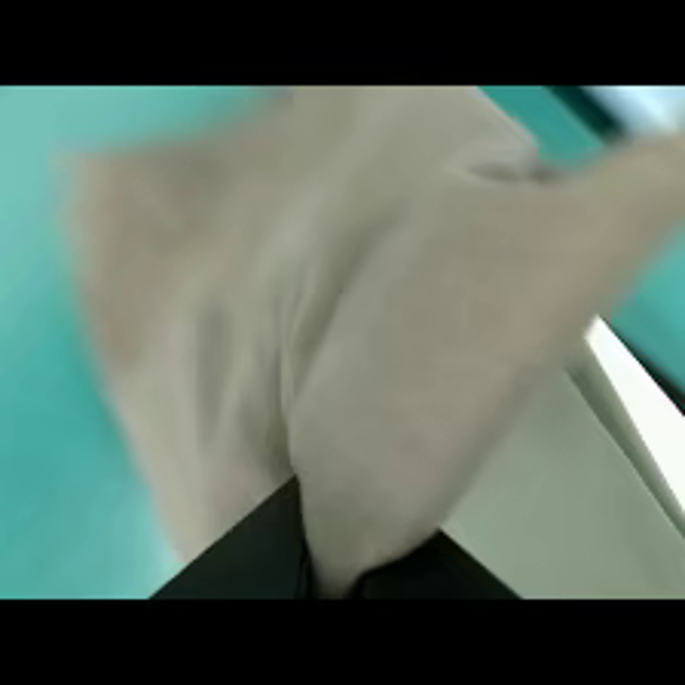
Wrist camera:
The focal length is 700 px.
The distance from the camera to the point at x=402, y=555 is 11.7 centimeters.
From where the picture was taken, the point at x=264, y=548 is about 12.0 centimeters away.
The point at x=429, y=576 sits 11.0 centimeters from the camera.
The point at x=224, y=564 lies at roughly 11.5 centimeters from the camera.
